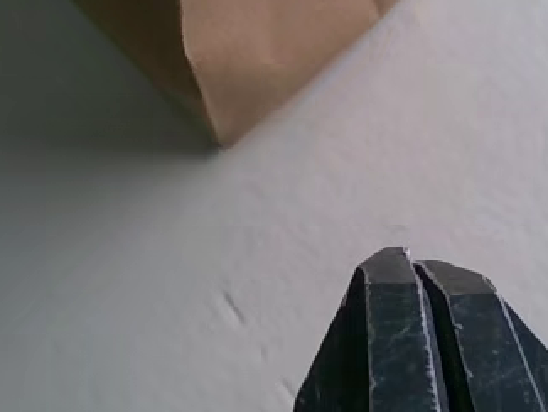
(1) What's the z-distance of point (142,328) from the camera? Report lengths in metres. A rough figure will do.
Solution: 0.15
(2) Give the depth of point (203,276) relative to the camera. Report lengths in metres. A rough figure will do.
Solution: 0.15
(3) Say the depth of point (520,281). Report lengths in metres. A rough figure will do.
Solution: 0.15
